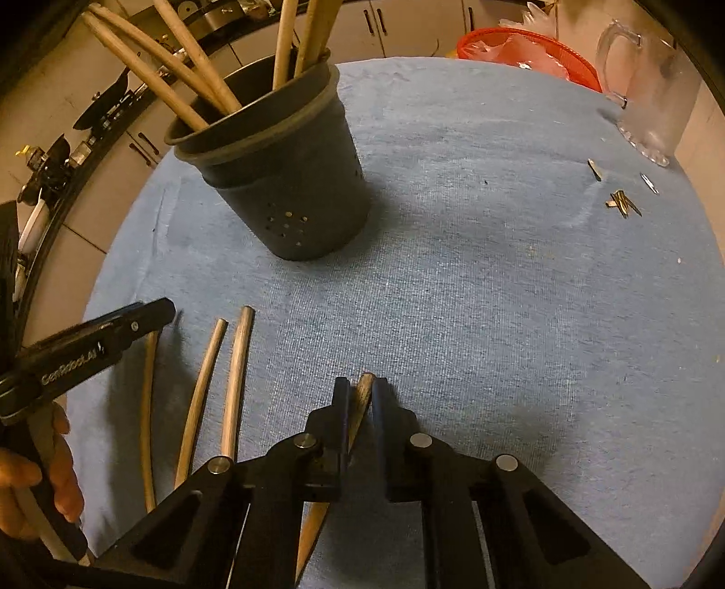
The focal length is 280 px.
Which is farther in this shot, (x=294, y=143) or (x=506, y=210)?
(x=506, y=210)

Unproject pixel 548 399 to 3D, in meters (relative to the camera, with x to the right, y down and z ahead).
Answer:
(0.089, 0.048, 0.104)

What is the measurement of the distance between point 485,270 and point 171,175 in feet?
1.15

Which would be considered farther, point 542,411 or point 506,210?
point 506,210

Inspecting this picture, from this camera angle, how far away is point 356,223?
0.15m

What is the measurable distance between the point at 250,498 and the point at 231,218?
0.19m

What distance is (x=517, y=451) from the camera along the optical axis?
0.10m

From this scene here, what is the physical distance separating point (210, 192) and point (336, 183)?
16.3 centimetres

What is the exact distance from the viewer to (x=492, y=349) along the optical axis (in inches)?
4.73

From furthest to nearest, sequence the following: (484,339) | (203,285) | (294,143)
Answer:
(203,285) > (484,339) > (294,143)

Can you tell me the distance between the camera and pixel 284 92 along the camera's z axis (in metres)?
0.07

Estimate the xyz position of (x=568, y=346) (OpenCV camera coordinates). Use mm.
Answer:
(104, 24, 111)

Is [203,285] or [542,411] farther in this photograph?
[203,285]

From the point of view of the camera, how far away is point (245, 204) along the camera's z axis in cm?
11.5

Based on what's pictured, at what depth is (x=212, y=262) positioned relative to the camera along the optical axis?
18.0 centimetres

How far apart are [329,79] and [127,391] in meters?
0.25

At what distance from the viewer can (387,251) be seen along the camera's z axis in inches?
5.98

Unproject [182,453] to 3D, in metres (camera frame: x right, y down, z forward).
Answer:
(-0.112, 0.096, 0.125)

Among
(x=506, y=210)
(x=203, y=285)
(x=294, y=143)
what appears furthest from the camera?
(x=203, y=285)

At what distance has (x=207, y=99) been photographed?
0.10 meters

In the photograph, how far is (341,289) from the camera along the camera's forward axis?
14.9cm

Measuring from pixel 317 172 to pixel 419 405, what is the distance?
112mm

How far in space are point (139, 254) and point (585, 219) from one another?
14.94 inches
